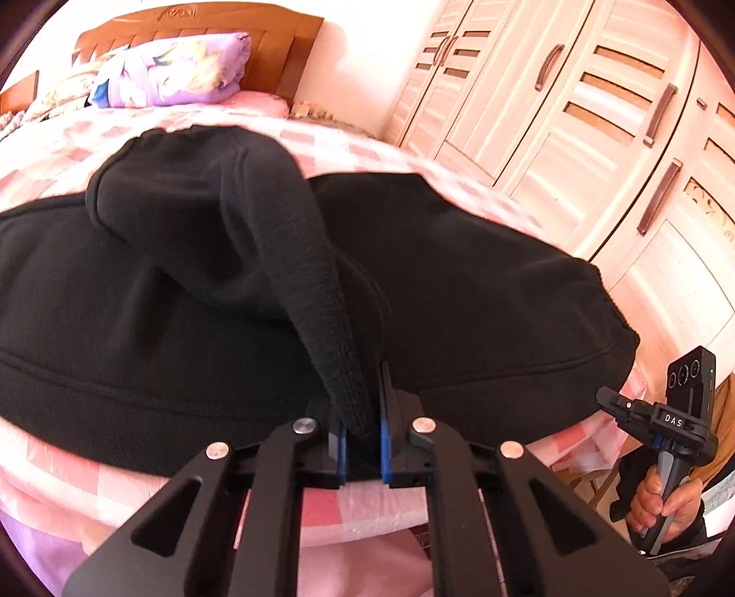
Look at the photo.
Need to know the nearer one: pixel (x=164, y=426) or the pink-and-white checked bed at (x=377, y=152).

Looks like pixel (x=164, y=426).

What depth would a depth sensor at the camera report for pixel (x=236, y=442)?

Close to 9.9 cm.

Which one's further back, the black fleece pants at (x=460, y=285) or pixel (x=520, y=404)?

I think the black fleece pants at (x=460, y=285).

